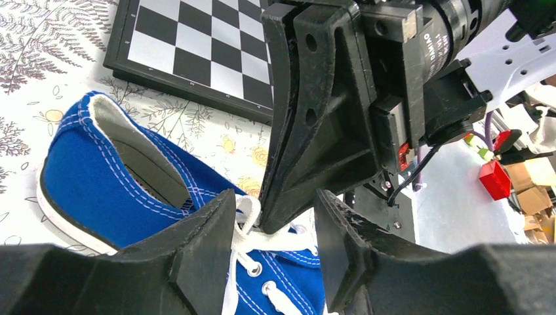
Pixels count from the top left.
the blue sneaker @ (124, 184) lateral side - Left
